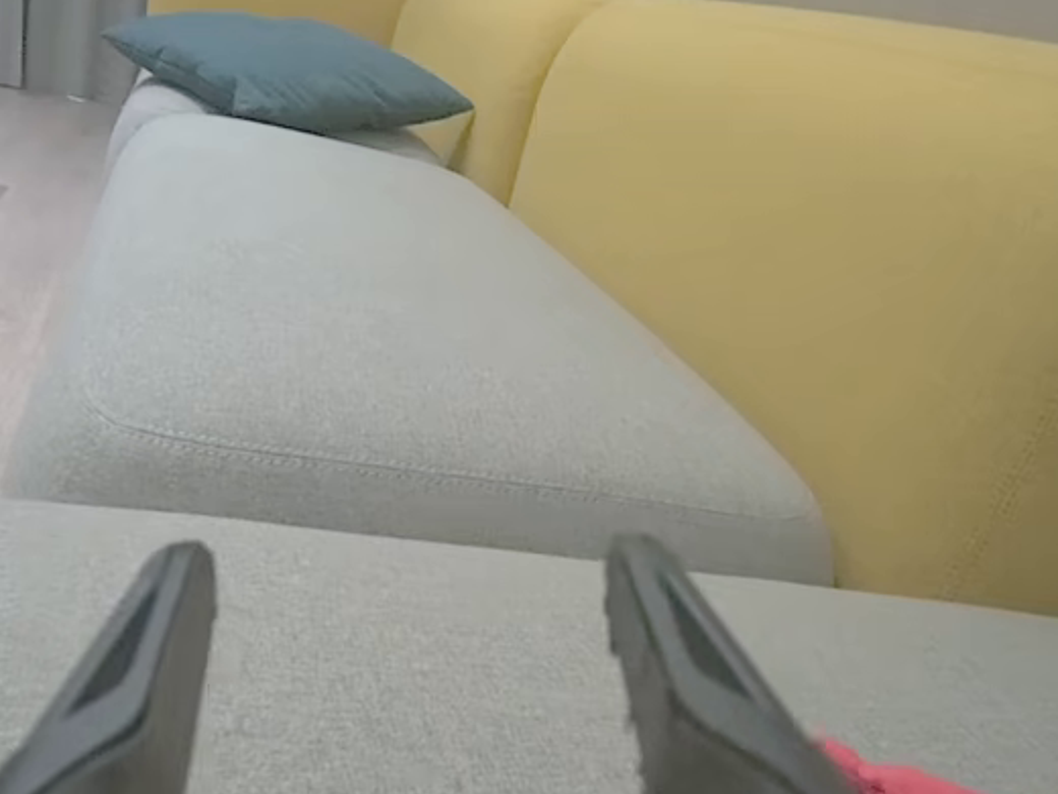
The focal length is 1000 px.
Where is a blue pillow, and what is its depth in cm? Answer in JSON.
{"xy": [281, 70], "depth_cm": 156.9}
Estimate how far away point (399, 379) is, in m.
0.66
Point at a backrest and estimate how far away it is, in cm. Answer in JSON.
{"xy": [1040, 269], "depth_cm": 62.8}
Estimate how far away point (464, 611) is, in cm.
39.8
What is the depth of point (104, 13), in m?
3.28
